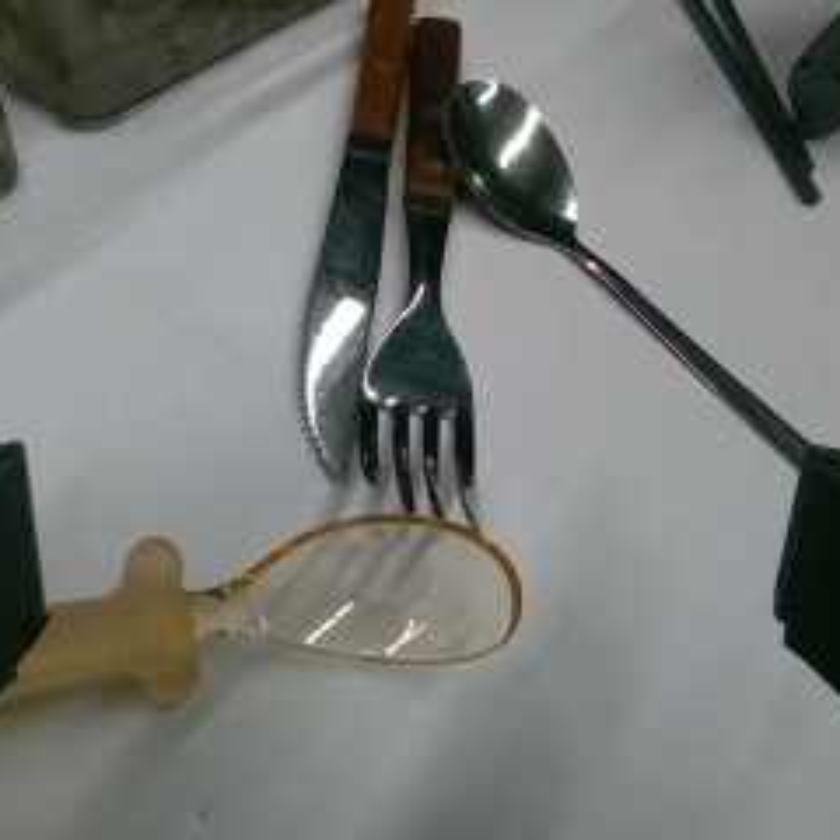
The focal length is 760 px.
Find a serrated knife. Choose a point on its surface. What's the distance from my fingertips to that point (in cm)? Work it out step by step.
Where the fingertips would meet: at (404, 470), depth ≈ 11.4 cm
Serrated knife: at (341, 295), depth ≈ 17.6 cm
Ahead = object depth - fingertip depth = 17.6 - 11.4 = 6.2 cm
Right of the fingertips ≈ -0.9 cm
Down from the fingertips ≈ -3.6 cm
Distance = sqrt(ahead^2 + right^2 + down^2) = sqrt(6.2^2 + (-0.9)^2 + (-3.6)^2) = 7.2 cm
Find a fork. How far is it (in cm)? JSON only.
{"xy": [418, 386], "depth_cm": 16.2}
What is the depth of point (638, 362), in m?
0.178
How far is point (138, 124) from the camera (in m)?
0.217
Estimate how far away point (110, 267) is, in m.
0.181
